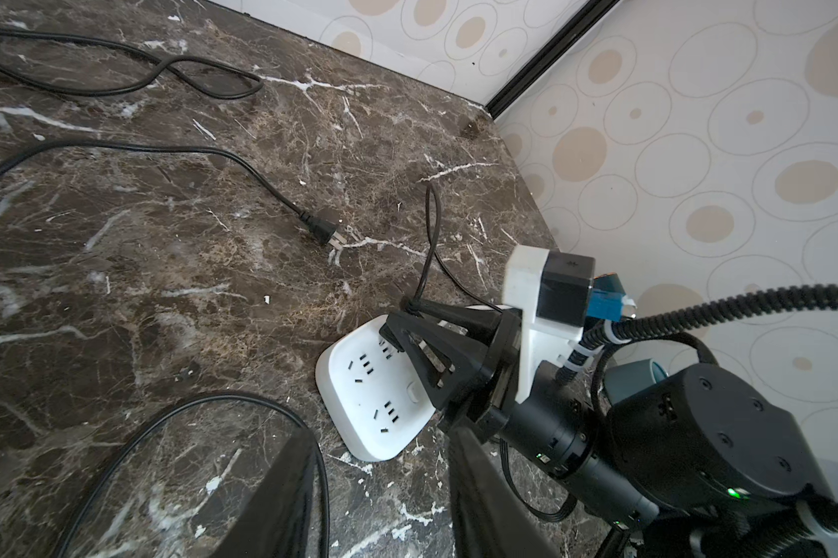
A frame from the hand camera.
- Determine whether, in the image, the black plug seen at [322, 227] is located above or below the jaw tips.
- Above
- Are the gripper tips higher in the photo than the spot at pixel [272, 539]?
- Yes
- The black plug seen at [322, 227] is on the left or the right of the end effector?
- Left
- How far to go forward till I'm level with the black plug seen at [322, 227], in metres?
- 0.248 m
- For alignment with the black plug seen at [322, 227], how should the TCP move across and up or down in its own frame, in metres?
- Left: 0.057 m, down: 0.036 m
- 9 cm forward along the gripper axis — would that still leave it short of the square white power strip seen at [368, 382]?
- Yes
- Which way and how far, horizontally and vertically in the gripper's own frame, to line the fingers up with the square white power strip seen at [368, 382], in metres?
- Left: 0.009 m, down: 0.126 m
